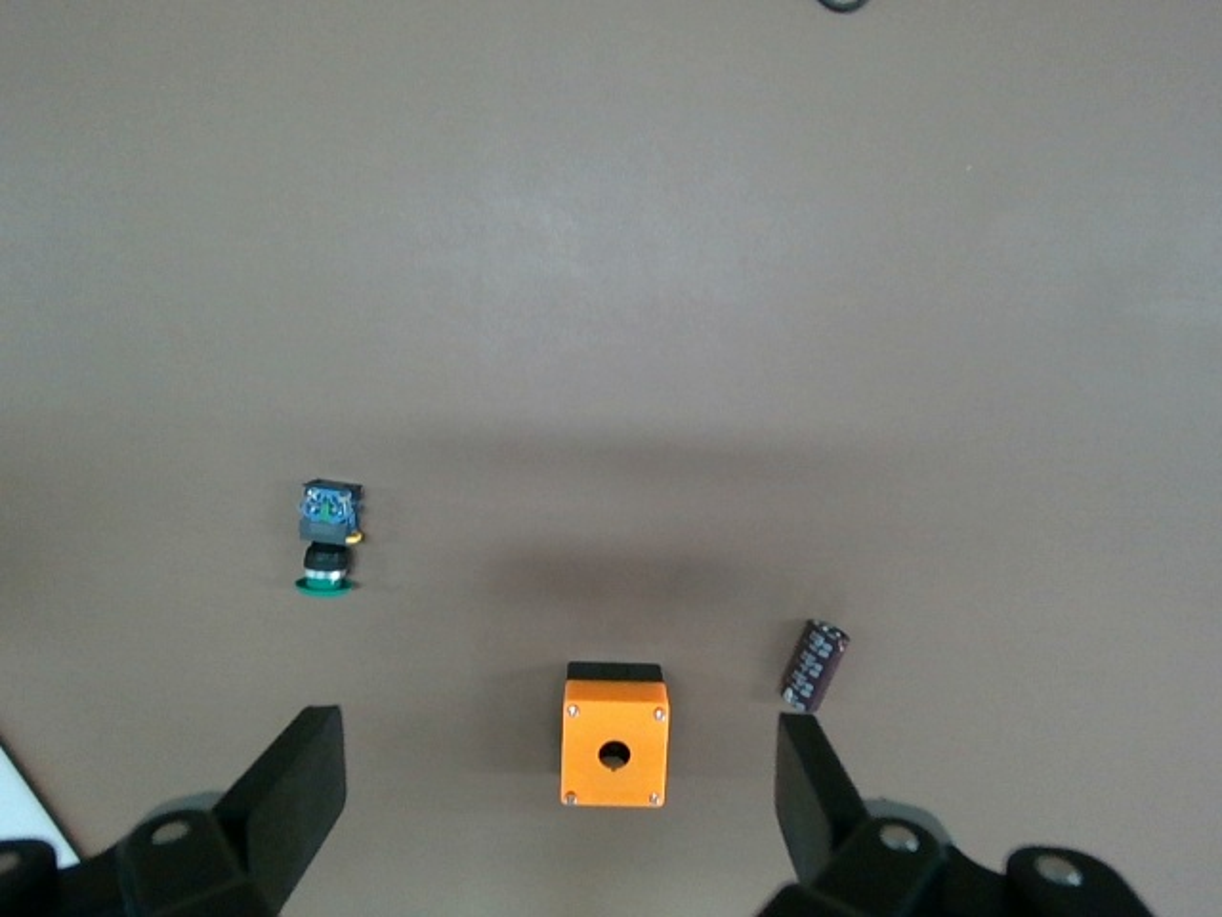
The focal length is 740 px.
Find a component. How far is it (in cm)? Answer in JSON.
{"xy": [816, 667], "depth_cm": 53.5}
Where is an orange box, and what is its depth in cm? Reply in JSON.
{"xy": [615, 738], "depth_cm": 50.0}
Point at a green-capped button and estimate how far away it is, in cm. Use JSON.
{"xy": [327, 541], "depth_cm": 50.9}
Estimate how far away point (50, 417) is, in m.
0.516
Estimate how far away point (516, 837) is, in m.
0.582
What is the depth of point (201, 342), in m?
0.509
